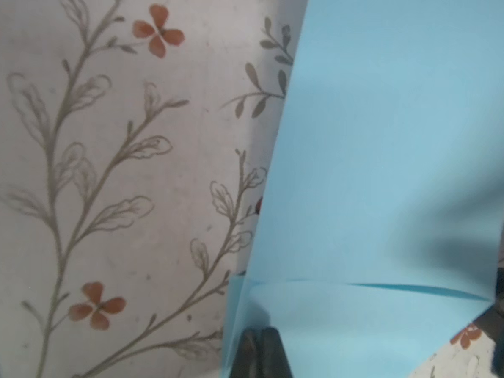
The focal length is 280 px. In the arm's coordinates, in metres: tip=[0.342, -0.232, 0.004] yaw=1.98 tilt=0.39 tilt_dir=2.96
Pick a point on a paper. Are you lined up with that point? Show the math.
Paper: at (436, 32)
Where the gripper would land: (256, 337)
Offset right in the image ~ 0.060 m
Offset up in the image ~ 0.096 m
Image right, in the arm's axes = (cos(yaw), sin(yaw)) = (cos(1.98), sin(1.98)) = (-0.398, 0.917)
Image up, in the arm's axes = (-sin(yaw), cos(yaw)) = (-0.917, -0.398)
Move = offset right * image right + offset up * image up = 0.060 * (-0.398, 0.917) + 0.096 * (-0.917, -0.398) = (-0.112, 0.017) m
New position = tip + move = (0.342, -0.232) + (-0.112, 0.017) = (0.230, -0.215) m
Distance to move = sqrt((-0.112)**2 + 0.017**2) = 0.113 m
Lined up (within 0.02 m)? 0.113 >= 0.02, so no
